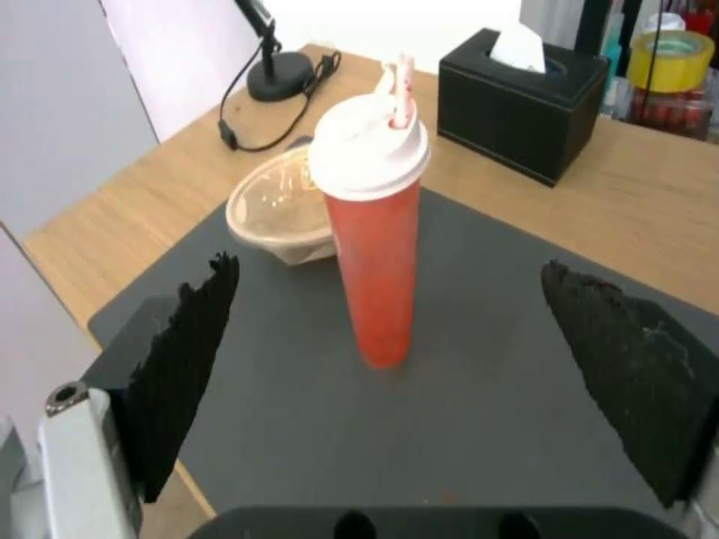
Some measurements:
Depth check: which is nearer the camera, the spot at pixel 79,63 or the spot at pixel 404,474? Answer in a sentence.

Of the spot at pixel 79,63 and the spot at pixel 404,474, nearest the camera position is the spot at pixel 404,474.

How far into the scene is the spot at pixel 610,478, counting from the camera in m? Answer in a sentence.

Seen from the camera, the spot at pixel 610,478 lies at a depth of 0.291 m.

Along the viewing direction, how far away is the spot at pixel 114,364 in m? Answer in a sentence.

Looking through the camera, the spot at pixel 114,364 is about 0.076 m away.

What's the z-distance of the spot at pixel 484,58 from the camera in m? Answer in a sentence.

The range from the camera to the spot at pixel 484,58 is 0.534 m.

Say whether the spot at pixel 320,216 is located less than 0.69 m from the camera that shot this. True or false?

true

The spot at pixel 689,164 and the spot at pixel 79,63: distance in m? Answer in a sentence.

From the spot at pixel 689,164 to the spot at pixel 79,63 it is 1.225 m.

How far off is the spot at pixel 610,478 from the spot at pixel 484,58 in m? Answer in a sentence.

Between the spot at pixel 484,58 and the spot at pixel 610,478, the distance is 0.436 m.

Find the distance between the spot at pixel 689,164 and the camera. In m, please. Answer in a sentence.

The spot at pixel 689,164 sits 0.498 m from the camera.

